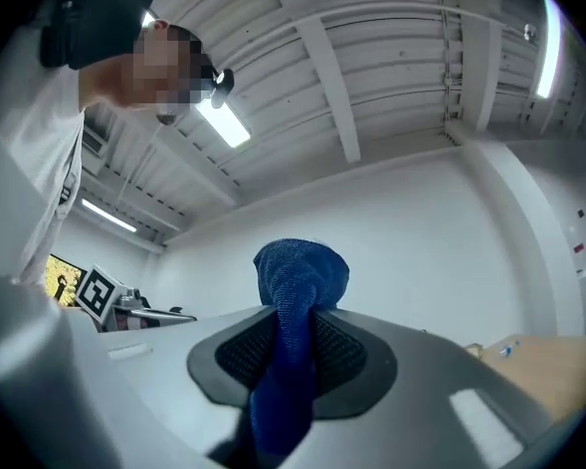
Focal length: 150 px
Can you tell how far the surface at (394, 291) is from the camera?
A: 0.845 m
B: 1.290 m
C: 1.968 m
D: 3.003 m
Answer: A
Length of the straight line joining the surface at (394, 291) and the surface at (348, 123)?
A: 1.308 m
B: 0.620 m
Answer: A
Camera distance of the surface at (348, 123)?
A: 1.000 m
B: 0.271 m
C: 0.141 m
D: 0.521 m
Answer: A
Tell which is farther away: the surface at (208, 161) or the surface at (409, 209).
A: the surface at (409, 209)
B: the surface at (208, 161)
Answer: B
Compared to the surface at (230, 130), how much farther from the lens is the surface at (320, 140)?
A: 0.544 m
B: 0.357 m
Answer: A
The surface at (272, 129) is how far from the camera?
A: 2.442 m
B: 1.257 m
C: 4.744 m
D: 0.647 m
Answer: B
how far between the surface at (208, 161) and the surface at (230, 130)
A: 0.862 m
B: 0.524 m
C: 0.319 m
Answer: A
